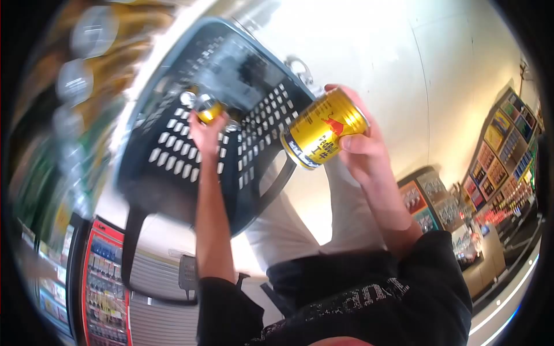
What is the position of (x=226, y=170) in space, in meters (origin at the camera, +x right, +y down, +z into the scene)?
(-0.191, -0.016, 0.643)

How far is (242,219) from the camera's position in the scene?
1.677ft

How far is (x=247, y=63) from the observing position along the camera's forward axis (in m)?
0.642

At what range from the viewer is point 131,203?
1.098 feet

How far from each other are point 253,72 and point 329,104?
65.5cm

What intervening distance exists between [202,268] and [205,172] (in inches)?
8.44

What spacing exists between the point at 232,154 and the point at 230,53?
0.433 meters

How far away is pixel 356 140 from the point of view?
0.163 m

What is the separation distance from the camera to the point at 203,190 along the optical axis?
36.8 cm

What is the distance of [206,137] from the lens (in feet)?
1.284

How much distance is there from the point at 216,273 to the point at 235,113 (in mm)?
705

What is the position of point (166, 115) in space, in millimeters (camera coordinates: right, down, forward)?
(-393, -210, 515)

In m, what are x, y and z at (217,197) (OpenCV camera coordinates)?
(-0.134, 0.050, 0.381)

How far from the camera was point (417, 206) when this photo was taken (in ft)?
4.778

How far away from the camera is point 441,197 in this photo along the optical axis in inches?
50.50

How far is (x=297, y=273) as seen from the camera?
0.432 metres
